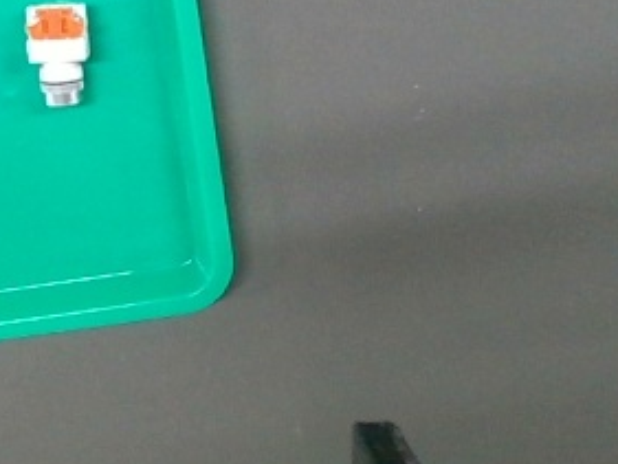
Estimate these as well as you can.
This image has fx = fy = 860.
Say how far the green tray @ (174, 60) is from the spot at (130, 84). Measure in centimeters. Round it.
4

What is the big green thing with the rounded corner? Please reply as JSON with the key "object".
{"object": "tray"}

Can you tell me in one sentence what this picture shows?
A green tray holding a small white and orange part sits on a dark grey surface, with a dark object poking in at the bottom edge.

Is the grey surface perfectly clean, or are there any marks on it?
It has a few tiny pale specks on it.

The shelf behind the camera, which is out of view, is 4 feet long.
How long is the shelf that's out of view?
4 feet

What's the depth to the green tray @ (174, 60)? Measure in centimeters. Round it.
53

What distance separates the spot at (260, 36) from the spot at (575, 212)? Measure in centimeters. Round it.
25

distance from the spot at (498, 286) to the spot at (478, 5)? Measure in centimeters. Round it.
20

